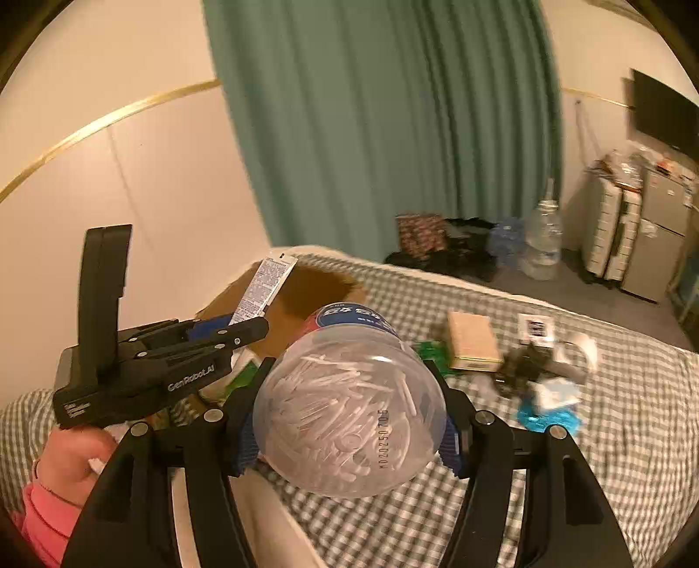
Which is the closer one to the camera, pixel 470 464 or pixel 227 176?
pixel 470 464

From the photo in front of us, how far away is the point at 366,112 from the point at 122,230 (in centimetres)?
120.1

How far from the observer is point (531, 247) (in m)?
1.192

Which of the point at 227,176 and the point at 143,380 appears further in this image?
the point at 227,176

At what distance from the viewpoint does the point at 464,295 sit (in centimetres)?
46.0

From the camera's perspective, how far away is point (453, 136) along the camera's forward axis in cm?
153.8

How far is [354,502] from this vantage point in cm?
24.9

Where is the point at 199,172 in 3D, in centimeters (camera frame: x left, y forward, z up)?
(36.5, 53.3, 29.3)

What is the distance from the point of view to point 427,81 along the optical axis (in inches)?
52.30

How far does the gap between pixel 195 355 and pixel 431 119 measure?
6.251ft

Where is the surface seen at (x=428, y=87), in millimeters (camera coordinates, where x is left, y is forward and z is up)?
(-523, 1352, 1368)

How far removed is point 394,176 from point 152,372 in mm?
1422

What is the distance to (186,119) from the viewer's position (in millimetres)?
451

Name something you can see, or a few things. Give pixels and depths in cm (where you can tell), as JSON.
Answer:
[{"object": "box", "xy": [305, 301], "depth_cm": 47.1}, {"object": "pink sleeve", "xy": [52, 518]}]

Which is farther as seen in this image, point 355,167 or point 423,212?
point 423,212

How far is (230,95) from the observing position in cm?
59.9

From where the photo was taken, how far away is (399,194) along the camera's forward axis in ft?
4.697

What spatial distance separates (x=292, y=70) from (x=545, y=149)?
1542mm
